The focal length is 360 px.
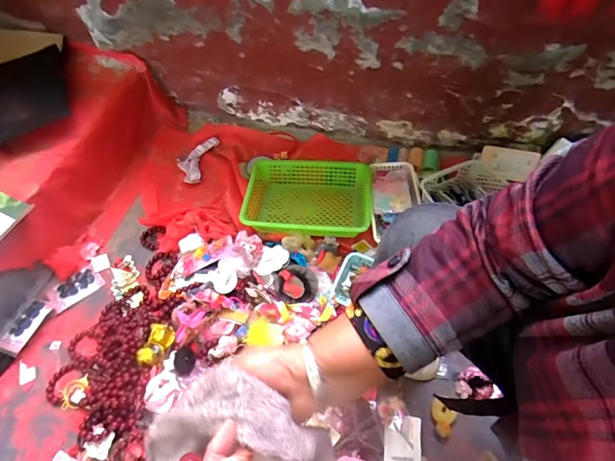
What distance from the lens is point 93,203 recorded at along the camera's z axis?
1048mm

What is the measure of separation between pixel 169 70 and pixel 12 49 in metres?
0.507

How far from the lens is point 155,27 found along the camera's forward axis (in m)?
1.065

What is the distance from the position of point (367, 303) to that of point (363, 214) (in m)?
0.640

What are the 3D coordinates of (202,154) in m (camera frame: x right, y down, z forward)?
(-0.338, -0.246, 1.154)

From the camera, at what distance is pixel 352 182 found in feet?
3.374

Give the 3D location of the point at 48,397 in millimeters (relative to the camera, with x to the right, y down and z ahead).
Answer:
(-568, 366, 783)

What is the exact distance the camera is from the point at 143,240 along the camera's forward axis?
0.999m

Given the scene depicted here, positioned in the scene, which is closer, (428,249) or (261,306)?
(428,249)

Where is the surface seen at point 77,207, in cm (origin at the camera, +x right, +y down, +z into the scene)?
(-64.5, -6.3, 100.2)

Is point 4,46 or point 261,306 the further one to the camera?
point 4,46

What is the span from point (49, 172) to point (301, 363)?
918 millimetres

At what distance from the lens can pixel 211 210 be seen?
1.006m

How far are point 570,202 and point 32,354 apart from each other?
1070 mm

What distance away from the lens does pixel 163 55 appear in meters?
1.129

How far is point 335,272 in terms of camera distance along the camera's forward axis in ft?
2.799

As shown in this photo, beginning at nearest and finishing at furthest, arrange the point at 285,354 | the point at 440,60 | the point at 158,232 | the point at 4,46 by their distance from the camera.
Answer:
the point at 285,354
the point at 440,60
the point at 158,232
the point at 4,46

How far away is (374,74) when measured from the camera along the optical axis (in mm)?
962

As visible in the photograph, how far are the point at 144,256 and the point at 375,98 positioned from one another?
0.781 meters

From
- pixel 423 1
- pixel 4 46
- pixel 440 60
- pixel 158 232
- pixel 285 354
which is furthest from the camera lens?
pixel 4 46

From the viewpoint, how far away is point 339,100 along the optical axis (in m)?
1.067

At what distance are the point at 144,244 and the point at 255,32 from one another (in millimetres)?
657

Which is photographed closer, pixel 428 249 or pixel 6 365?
pixel 428 249
